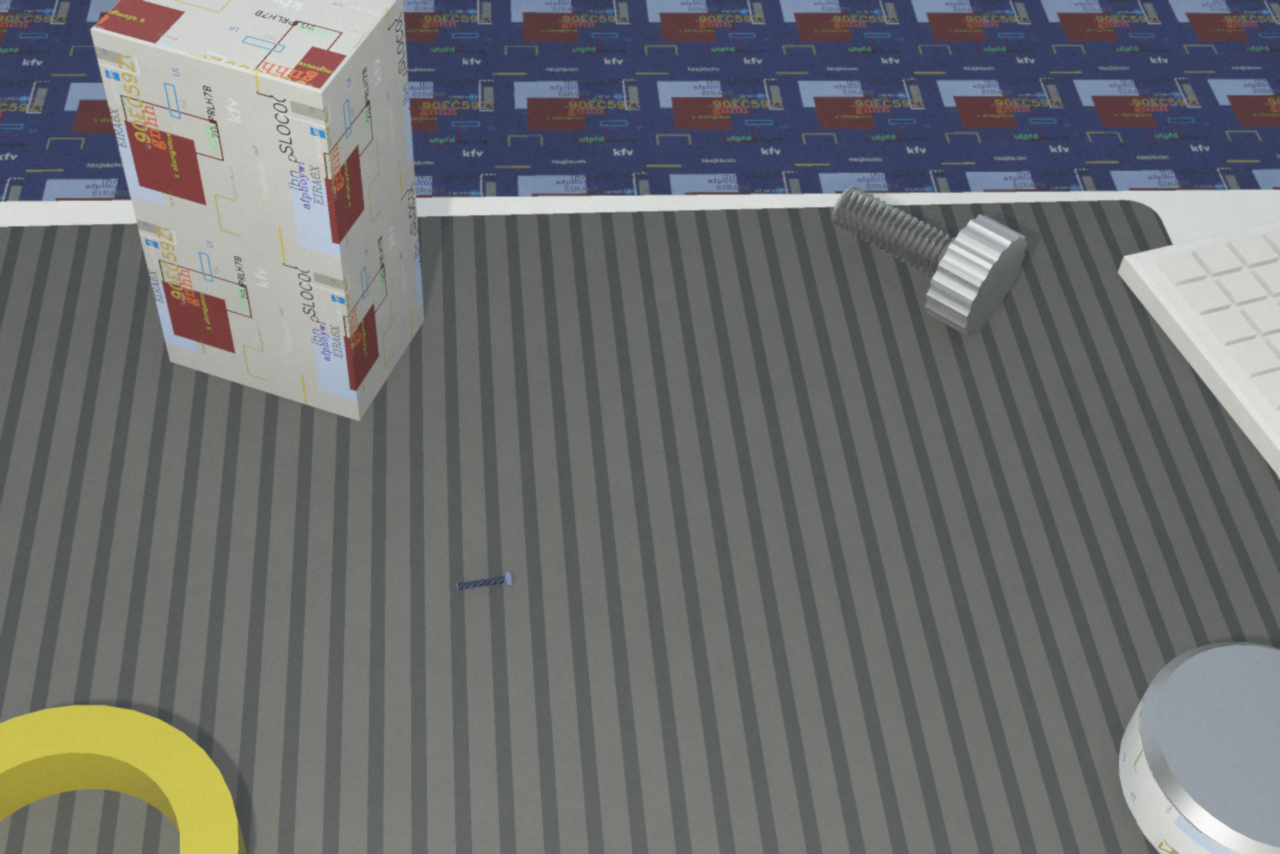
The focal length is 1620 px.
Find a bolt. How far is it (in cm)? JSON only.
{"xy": [953, 264], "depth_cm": 67.4}
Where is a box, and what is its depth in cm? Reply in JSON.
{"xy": [272, 186], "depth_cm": 56.9}
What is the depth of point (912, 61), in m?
2.08
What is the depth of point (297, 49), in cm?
54.2
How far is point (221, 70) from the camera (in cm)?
53.7
